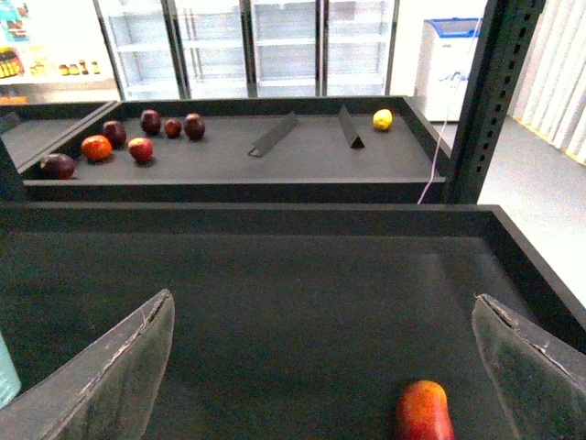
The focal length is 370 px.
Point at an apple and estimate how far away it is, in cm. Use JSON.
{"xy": [425, 412], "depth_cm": 42.2}
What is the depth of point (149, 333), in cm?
8.3
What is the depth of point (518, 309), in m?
0.607
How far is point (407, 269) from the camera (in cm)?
69.5
